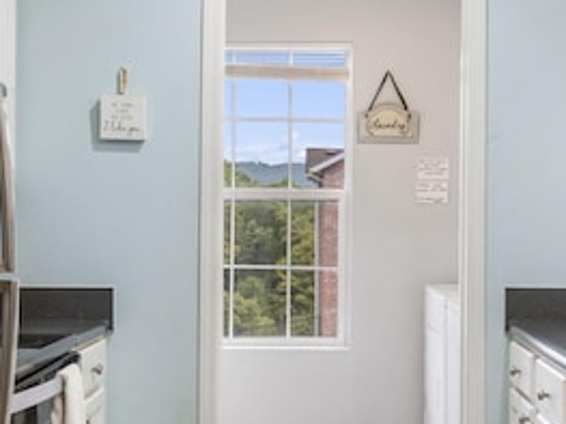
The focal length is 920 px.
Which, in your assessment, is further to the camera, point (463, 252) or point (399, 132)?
point (399, 132)

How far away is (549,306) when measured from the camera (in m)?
3.03

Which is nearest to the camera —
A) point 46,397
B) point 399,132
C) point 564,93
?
point 46,397

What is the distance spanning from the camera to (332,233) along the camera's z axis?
4.67 meters

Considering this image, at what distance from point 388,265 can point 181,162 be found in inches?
69.4

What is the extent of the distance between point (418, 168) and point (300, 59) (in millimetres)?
814

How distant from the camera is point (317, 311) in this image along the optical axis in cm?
466

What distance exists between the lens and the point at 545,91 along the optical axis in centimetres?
304

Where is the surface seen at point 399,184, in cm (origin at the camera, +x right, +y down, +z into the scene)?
(58, -14, 456)

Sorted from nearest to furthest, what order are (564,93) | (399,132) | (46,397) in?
(46,397) < (564,93) < (399,132)

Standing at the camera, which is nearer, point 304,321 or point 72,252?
point 72,252

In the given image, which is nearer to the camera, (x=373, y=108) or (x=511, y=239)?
(x=511, y=239)

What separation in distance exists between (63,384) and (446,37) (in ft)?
9.49

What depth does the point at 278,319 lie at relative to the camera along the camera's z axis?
15.3 feet

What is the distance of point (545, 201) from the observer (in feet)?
10.00

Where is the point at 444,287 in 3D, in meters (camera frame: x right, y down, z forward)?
(0.76, 0.35, 4.31)

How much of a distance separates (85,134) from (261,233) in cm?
173

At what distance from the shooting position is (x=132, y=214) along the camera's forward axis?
3.10 m

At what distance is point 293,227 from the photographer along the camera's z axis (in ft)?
15.4

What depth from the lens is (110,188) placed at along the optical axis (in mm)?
3102

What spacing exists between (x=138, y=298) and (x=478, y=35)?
4.70 feet

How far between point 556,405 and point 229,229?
2508mm

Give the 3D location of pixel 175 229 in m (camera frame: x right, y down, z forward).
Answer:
(-0.36, 0.06, 3.08)
